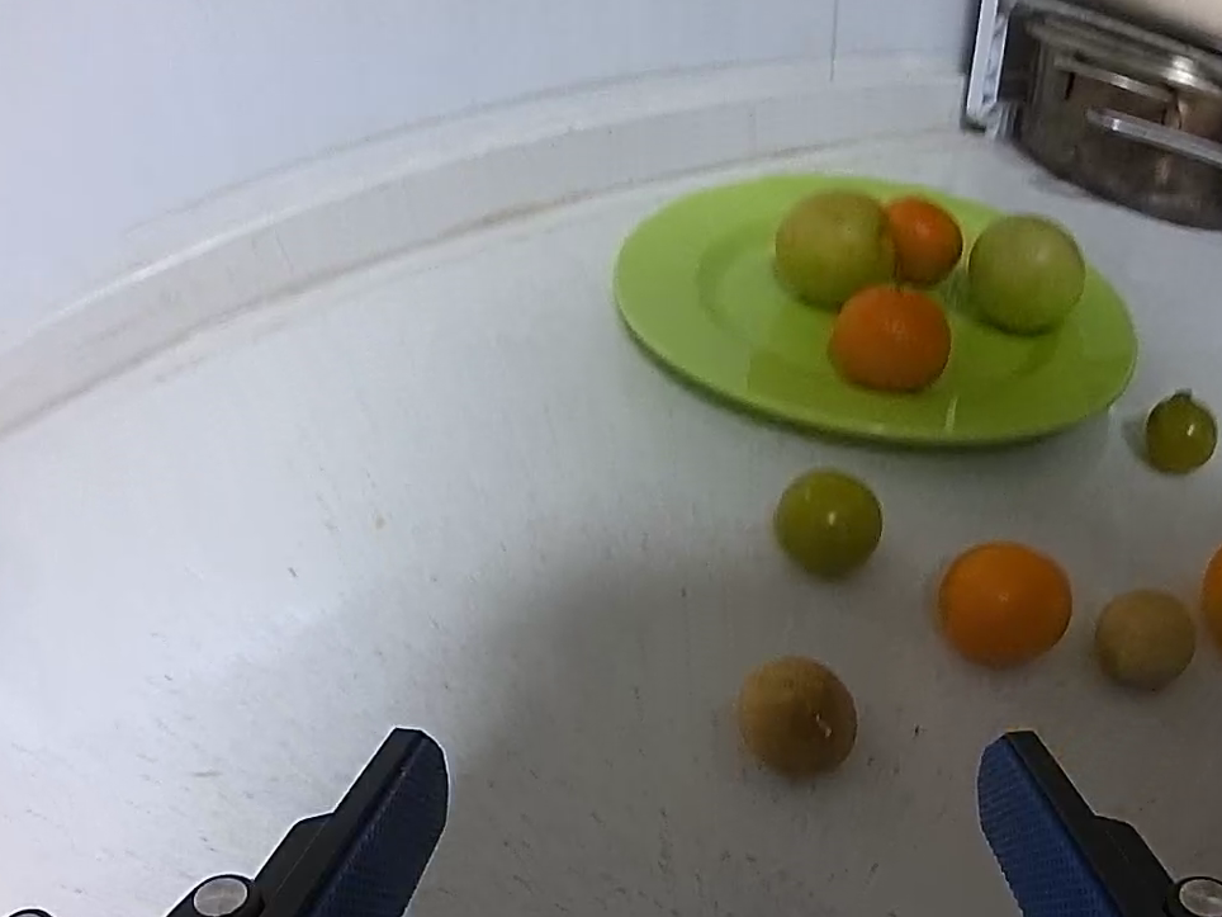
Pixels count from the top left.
### For a two-finger grasp, how wide is the brown round fruit near (795, 713)? I need it in meters. Digits only.
0.026

### How far does the brown round fruit near (795, 713) lie from the point of view of this shot? I need it in meters. Digits only.
0.165

### So how far away from us is the green plate in this picture? I need it in meters. Digits only.
0.308

